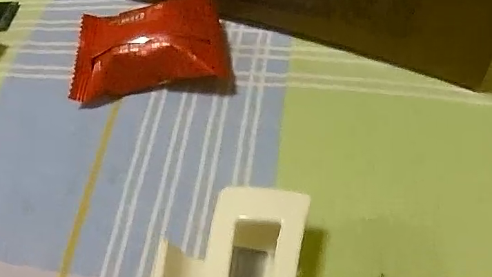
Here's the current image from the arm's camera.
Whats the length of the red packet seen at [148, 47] 72 mm, roughly.
